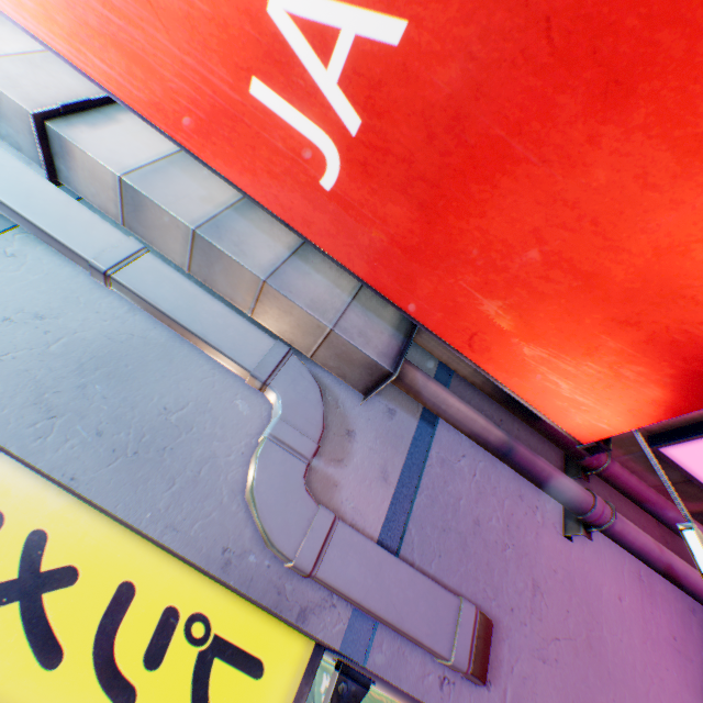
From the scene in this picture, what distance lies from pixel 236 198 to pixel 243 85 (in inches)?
30.9

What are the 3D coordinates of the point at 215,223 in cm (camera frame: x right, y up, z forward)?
(-84, 79, 218)

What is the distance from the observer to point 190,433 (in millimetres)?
1970

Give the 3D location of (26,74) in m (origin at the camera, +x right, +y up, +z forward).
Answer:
(-1.93, 1.65, 2.09)

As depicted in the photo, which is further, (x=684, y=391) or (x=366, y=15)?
(x=684, y=391)

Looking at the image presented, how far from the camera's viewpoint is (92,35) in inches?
70.8

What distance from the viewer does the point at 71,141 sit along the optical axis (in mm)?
2004

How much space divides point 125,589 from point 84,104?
2770 mm

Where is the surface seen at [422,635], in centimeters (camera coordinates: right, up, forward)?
(37, -148, 183)

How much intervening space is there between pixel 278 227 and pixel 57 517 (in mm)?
2080

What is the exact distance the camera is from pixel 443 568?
224 centimetres

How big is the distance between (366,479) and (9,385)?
6.50ft

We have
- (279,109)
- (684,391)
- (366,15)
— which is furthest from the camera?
(684,391)

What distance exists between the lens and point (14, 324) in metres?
1.85

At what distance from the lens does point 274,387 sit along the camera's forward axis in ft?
7.03

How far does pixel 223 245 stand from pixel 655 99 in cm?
203

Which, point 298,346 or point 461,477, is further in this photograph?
point 461,477

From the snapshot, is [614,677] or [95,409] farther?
[614,677]

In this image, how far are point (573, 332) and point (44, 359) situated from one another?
9.07ft

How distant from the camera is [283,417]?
6.80 ft

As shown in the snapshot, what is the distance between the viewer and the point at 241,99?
5.63 ft

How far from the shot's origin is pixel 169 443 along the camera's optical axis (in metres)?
1.90

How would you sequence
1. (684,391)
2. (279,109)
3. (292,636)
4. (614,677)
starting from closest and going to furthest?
(279,109), (684,391), (292,636), (614,677)
